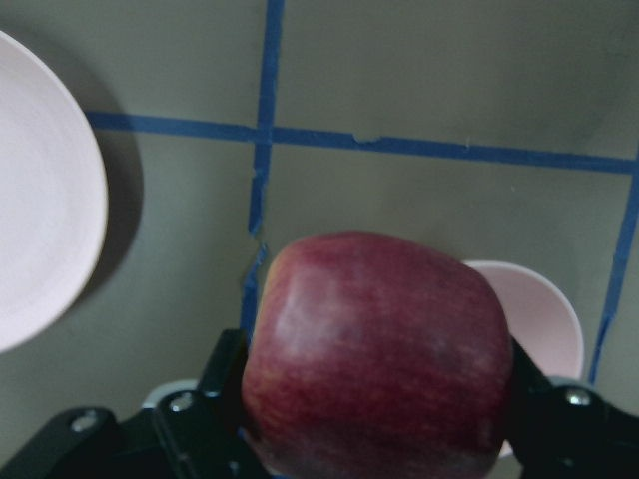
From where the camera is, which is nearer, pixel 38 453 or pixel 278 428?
pixel 38 453

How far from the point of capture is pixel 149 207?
0.28m

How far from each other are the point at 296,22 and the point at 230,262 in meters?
0.15

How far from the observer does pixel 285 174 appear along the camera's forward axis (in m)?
0.29

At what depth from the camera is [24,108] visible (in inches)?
10.27

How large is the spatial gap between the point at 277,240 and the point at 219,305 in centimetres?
5.6

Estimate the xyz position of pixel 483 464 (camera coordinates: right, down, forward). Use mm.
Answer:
(40, 58, 119)

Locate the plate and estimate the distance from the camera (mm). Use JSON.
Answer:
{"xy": [39, 259], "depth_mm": 279}

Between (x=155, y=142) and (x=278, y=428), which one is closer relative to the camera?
(x=278, y=428)

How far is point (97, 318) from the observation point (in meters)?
0.29

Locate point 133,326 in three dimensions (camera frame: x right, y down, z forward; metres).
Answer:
(-0.123, 0.056, 0.295)

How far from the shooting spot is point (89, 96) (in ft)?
0.89

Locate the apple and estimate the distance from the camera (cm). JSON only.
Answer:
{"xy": [378, 353], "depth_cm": 11.3}

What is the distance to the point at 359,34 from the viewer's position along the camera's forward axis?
276 millimetres

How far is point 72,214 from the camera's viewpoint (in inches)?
10.71

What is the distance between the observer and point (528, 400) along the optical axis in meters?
0.11

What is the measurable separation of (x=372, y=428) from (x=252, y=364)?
3.4cm

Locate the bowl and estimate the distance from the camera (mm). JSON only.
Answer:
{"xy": [543, 315], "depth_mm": 282}

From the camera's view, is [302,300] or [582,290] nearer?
[302,300]

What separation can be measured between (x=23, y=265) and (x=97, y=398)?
9.6 cm
